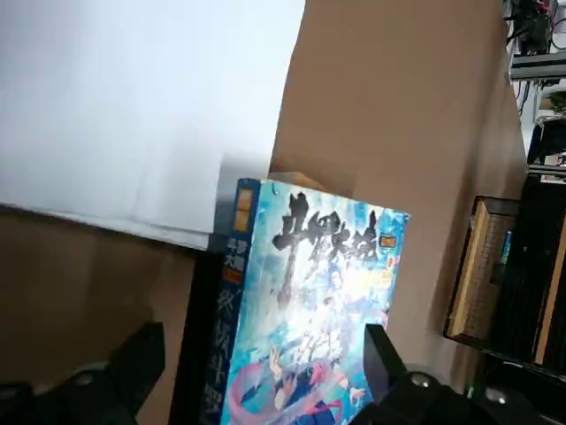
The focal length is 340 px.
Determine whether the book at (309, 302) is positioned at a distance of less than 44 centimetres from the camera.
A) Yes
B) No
A)
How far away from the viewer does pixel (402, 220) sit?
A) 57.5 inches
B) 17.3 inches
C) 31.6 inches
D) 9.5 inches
D)
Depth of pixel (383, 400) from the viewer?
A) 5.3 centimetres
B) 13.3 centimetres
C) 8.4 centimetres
C)
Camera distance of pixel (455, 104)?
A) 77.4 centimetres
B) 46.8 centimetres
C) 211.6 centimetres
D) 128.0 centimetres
B)
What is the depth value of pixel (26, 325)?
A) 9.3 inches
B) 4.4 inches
B)
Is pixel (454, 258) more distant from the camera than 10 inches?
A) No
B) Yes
B)
